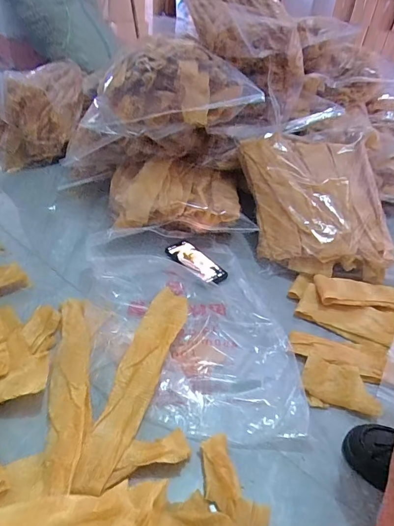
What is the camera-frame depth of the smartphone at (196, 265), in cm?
90.0
